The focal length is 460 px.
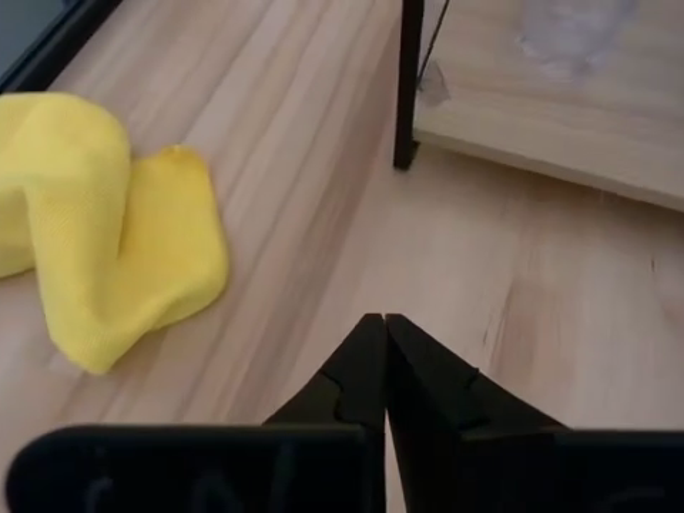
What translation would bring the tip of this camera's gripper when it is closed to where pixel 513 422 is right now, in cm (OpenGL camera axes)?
(1.1, -0.2, 5.0)

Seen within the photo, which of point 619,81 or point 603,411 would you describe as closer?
point 603,411

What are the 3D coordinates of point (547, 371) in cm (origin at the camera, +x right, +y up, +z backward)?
(11.8, -6.6, -26.2)

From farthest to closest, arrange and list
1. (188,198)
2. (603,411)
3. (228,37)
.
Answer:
1. (228,37)
2. (188,198)
3. (603,411)

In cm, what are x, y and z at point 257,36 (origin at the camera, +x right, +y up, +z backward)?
(-6.9, 18.0, -37.9)

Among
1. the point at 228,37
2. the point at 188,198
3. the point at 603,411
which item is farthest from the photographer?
the point at 228,37

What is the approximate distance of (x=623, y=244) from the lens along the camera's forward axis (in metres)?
0.30

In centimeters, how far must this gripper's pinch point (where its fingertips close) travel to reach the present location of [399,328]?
1.4

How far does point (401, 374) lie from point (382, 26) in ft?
1.22

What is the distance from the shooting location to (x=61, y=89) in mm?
352

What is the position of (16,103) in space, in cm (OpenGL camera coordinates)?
(-21.5, 10.1, -30.5)

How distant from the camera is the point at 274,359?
26.6 centimetres

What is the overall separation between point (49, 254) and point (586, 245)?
1.035ft

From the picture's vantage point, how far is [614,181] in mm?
277

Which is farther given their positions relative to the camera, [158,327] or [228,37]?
[228,37]

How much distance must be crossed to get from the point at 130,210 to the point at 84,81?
13.9 cm

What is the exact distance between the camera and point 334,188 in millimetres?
316

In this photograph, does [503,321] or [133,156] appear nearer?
[503,321]

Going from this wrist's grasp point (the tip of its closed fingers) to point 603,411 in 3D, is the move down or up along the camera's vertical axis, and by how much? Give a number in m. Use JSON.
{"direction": "down", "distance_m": 0.066}

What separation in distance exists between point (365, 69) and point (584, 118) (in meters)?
0.17

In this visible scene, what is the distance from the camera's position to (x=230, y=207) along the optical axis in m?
0.31

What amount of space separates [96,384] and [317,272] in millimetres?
141

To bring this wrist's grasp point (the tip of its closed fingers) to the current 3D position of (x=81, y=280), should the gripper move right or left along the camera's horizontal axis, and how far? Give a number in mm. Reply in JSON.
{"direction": "left", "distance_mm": 146}

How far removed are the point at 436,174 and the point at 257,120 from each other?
0.449 ft

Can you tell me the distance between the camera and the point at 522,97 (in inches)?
11.72

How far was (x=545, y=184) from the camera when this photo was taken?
0.32 metres

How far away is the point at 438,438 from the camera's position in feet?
0.22
